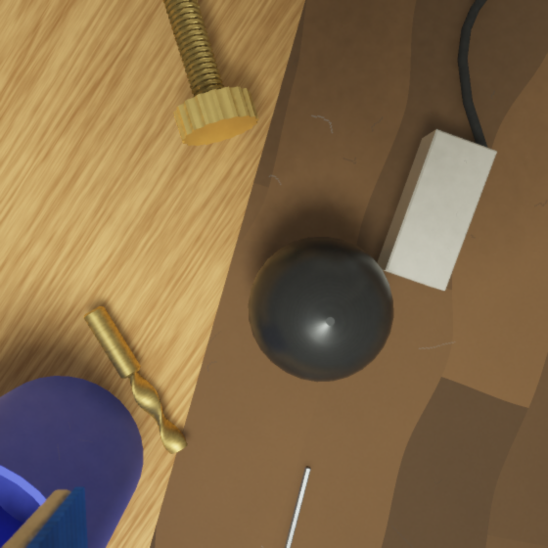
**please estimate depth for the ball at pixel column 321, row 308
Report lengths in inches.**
Estimated at 6.8 inches.

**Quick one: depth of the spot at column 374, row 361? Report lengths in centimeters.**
The depth is 24.4 centimeters.

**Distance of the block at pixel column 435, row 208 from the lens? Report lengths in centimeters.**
The camera is 21.6 centimeters from the block at pixel column 435, row 208.

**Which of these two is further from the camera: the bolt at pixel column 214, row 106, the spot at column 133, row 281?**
The spot at column 133, row 281 sits farther back.

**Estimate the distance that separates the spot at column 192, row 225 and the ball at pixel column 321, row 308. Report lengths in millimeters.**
97 millimeters

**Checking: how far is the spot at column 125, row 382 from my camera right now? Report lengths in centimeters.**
It's 24.2 centimeters away.

